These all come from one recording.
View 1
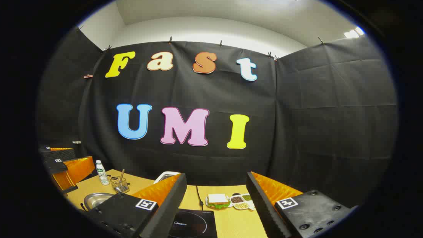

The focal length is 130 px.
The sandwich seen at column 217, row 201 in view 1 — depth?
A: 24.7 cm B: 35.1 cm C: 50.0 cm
C
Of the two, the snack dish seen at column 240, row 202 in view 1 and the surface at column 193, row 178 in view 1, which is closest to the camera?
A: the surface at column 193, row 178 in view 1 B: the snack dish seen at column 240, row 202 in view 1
B
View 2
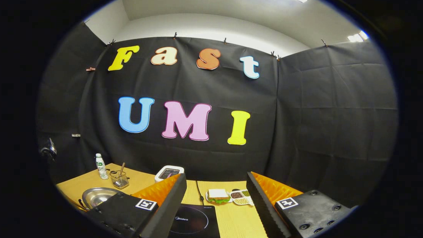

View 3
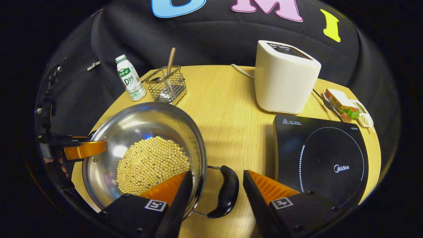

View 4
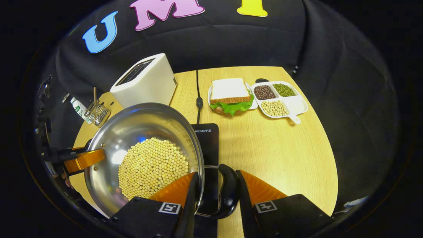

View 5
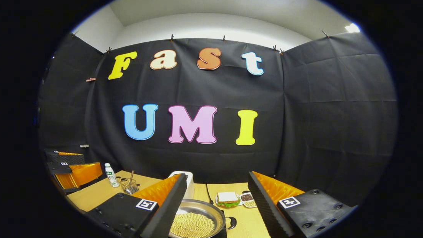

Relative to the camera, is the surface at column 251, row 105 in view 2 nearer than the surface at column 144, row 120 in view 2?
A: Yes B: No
B
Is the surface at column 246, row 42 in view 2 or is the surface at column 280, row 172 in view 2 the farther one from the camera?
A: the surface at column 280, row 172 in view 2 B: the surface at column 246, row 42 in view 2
B
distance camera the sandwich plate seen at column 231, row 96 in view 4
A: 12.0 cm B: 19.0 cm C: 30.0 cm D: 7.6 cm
C
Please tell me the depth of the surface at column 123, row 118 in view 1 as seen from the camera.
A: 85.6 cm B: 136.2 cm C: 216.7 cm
A
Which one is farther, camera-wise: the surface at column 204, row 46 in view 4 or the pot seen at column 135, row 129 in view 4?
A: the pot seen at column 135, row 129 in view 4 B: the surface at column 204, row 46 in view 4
B
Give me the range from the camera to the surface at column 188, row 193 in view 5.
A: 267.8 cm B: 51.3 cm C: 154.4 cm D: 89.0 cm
B
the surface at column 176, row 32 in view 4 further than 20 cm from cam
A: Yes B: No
A
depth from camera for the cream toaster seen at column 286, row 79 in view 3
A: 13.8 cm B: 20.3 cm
B
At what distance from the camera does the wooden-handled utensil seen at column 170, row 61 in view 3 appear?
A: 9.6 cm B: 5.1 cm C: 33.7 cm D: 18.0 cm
C
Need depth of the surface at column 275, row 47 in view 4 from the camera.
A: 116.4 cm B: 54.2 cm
B
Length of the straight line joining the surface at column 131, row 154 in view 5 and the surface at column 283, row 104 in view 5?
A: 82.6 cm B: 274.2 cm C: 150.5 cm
C
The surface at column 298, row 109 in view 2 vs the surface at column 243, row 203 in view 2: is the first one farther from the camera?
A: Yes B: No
A
